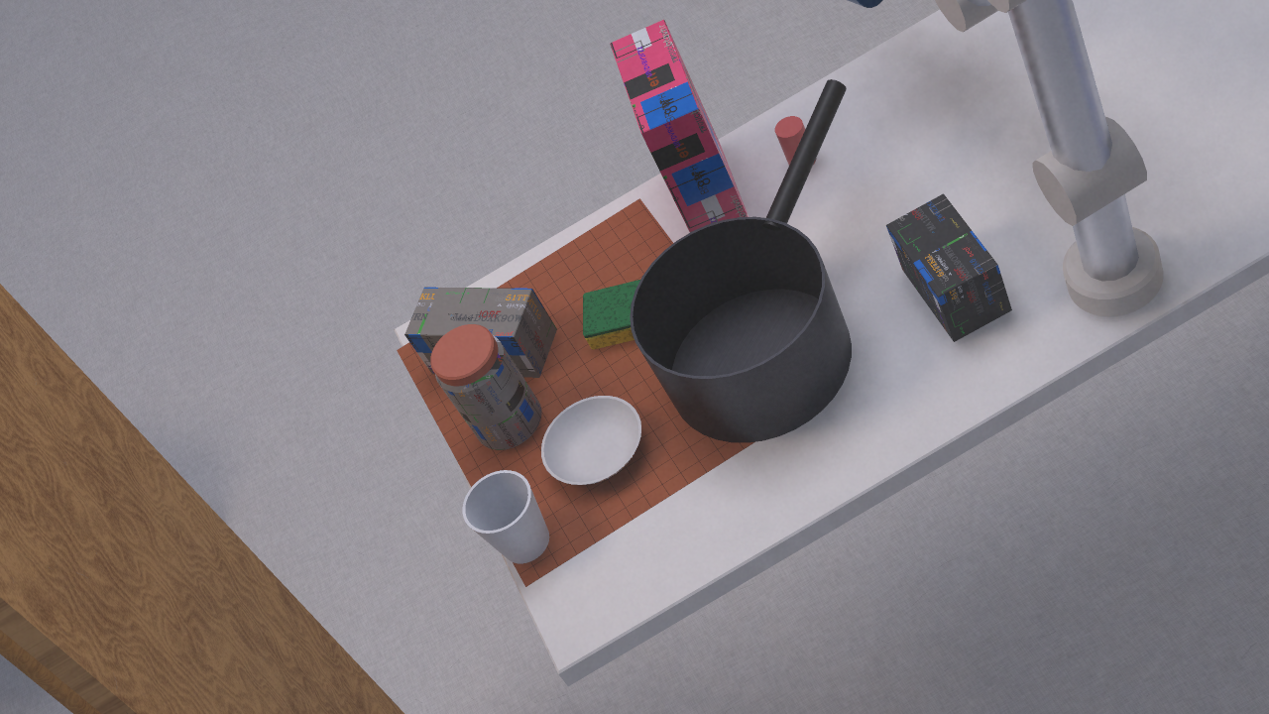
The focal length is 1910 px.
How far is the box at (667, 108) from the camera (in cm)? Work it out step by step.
Actual size ≈ 21.6 cm
Endpoints: (634, 33), (717, 221)
Apparent size = √((717 - 634)² + (221 - 33)²) = 206 px
Distance = focal length · actual size / apparent size = 1910 · 21.6 / 206 = 200.3 cm
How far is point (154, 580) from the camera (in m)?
1.865
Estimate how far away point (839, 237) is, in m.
2.021
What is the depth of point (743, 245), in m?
1.954
